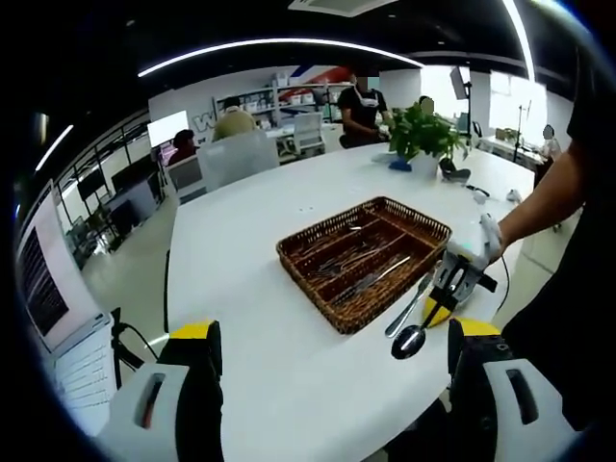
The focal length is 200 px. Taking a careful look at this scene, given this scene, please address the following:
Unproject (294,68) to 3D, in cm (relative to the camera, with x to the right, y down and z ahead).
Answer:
(-84.7, -423.1, 376.3)

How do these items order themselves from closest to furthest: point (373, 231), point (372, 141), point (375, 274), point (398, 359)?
point (398, 359), point (375, 274), point (373, 231), point (372, 141)

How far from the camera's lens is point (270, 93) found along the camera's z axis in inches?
152.98

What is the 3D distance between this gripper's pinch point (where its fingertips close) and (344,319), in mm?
174

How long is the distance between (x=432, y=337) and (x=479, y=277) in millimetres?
127

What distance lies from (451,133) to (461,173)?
0.179 meters

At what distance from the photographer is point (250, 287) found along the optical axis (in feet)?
1.339

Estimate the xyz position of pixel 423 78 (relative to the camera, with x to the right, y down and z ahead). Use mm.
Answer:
(2602, -4333, 3825)

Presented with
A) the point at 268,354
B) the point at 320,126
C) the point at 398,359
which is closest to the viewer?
the point at 398,359

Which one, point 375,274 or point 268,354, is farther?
point 375,274

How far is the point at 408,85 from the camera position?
13.895ft

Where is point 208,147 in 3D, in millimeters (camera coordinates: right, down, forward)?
(-664, -498, 912)

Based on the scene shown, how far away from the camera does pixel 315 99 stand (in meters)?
3.134

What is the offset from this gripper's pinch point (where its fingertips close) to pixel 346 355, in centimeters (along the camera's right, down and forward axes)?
(3.3, 13.4, 15.5)

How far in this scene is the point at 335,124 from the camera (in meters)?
2.945

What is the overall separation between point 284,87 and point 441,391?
5.293 m

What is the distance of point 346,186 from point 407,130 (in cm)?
36.4

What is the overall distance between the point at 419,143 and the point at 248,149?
0.906m

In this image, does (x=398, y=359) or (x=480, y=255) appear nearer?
(x=480, y=255)

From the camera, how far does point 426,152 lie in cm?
74.0

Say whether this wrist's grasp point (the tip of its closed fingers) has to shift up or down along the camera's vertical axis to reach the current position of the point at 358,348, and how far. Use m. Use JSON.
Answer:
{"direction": "down", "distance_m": 0.127}

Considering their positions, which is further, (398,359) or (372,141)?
(372,141)

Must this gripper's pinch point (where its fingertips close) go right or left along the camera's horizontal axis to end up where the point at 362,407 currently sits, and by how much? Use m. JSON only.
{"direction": "right", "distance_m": 0.051}

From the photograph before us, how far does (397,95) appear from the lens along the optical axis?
15.341ft

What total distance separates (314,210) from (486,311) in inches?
22.02

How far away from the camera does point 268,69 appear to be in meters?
3.525

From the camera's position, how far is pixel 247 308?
363 millimetres
